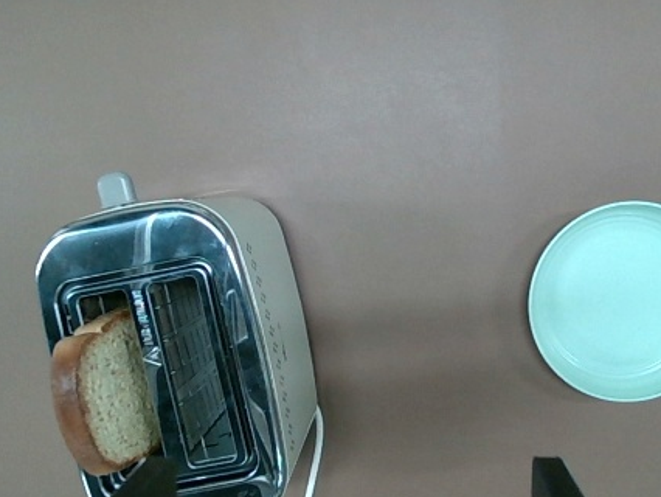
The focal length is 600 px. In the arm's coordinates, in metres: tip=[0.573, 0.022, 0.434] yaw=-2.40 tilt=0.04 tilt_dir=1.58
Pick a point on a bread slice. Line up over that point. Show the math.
Bread slice: pixel (101, 396)
Spot straight below the gripper: (396, 250)
Gap right in the picture ~ -0.197 m
Gap up in the picture ~ -0.068 m
Picture right, in the arm's axes = (cos(yaw), sin(yaw)) = (cos(-2.40), sin(-2.40)) = (-0.737, -0.675)
Picture up, in the arm's axes = (-sin(yaw), cos(yaw)) = (0.675, -0.737)
Move = gap right * picture right + gap up * picture up = -0.197 * (-0.737, -0.675) + (-0.068) * (0.675, -0.737) = (0.099, 0.183) m
New position = tip + move = (0.573, 0.022) + (0.099, 0.183) = (0.672, 0.205) m
Length of the move = sqrt(0.099**2 + 0.183**2) = 0.208 m
Already lined up (within 0.02 m)? 0.208 >= 0.02, so no
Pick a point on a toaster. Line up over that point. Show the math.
Toaster: pixel (197, 267)
Spot straight below the gripper: (396, 250)
Gap right in the picture ~ -0.135 m
Gap up in the picture ~ 0.015 m, after correcting for the viewing angle (in raw pixels, the point is below the landing spot)
Picture right, in the arm's axes = (cos(yaw), sin(yaw)) = (cos(-2.40), sin(-2.40)) = (-0.737, -0.675)
Picture up, in the arm's axes = (-sin(yaw), cos(yaw)) = (0.675, -0.737)
Move = gap right * picture right + gap up * picture up = -0.135 * (-0.737, -0.675) + 0.015 * (0.675, -0.737) = (0.110, 0.080) m
New position = tip + move = (0.573, 0.022) + (0.110, 0.080) = (0.683, 0.102) m
Length of the move = sqrt(0.110**2 + 0.080**2) = 0.136 m
Already lined up (within 0.02 m)? 0.136 >= 0.02, so no
